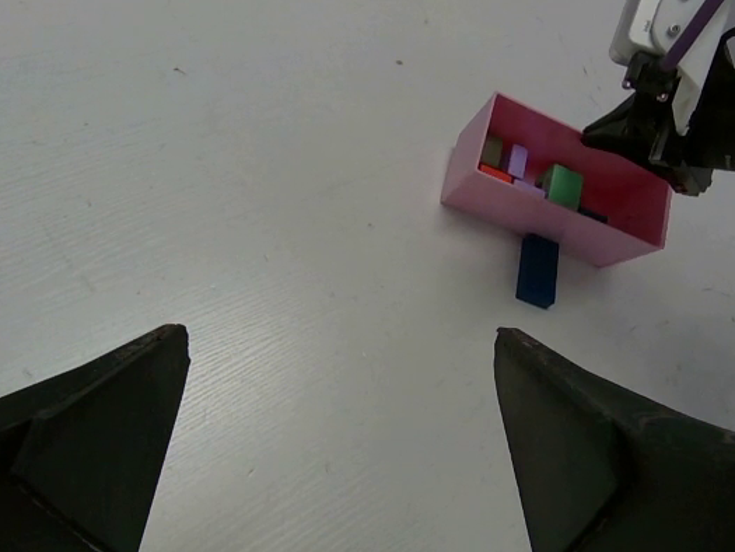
What is the depth value of the long blue block near [536, 273]?
A: 22.8 centimeters
B: 46.0 centimeters

B

Of the surface at [14, 317] and the surface at [18, 499], which is a longer way from the camera?
A: the surface at [14, 317]
B: the surface at [18, 499]

A

How far apart, point to point, are the long blue block near [536, 273] and the surface at [18, 499]?
A: 43.0 centimeters
B: 21.2 centimeters
C: 30.2 centimeters

A

Q: distance between the surface at [238, 405] and the surface at [55, 380]?
A: 26.0 centimeters
B: 12.7 centimeters

A

how far away is the surface at [238, 405] from the camera in this shot
A: 22.4 centimeters
B: 35.3 centimeters
C: 55.4 centimeters

B

